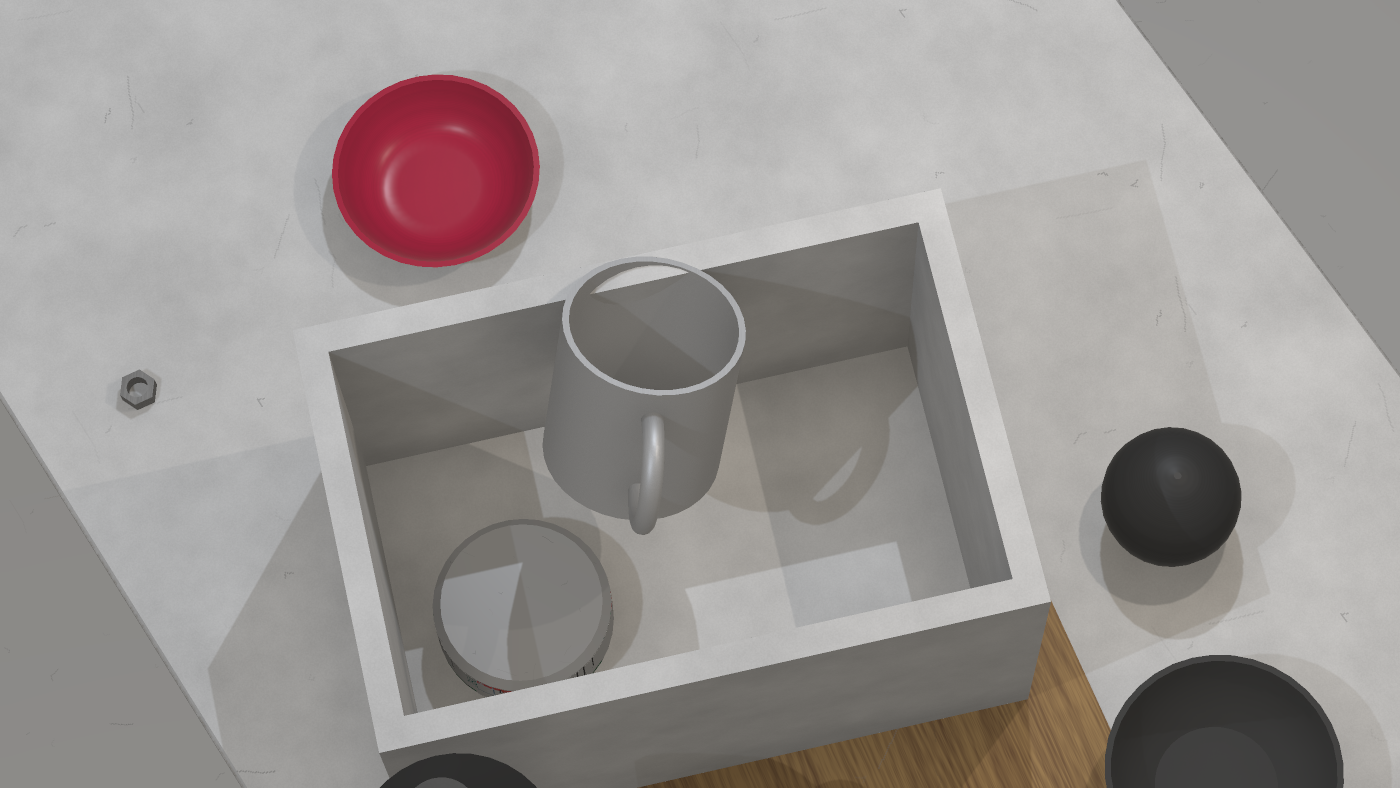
The z-distance from the camera to the nut located at (x=133, y=380) is one hundred ninety-two centimetres.
distance from the nut located at (x=133, y=380) to the point at (x=613, y=535) is roughly twenty-five centimetres
The z-distance from the camera to the ball located at (x=1171, y=497) is one hundred eighty-three centimetres.
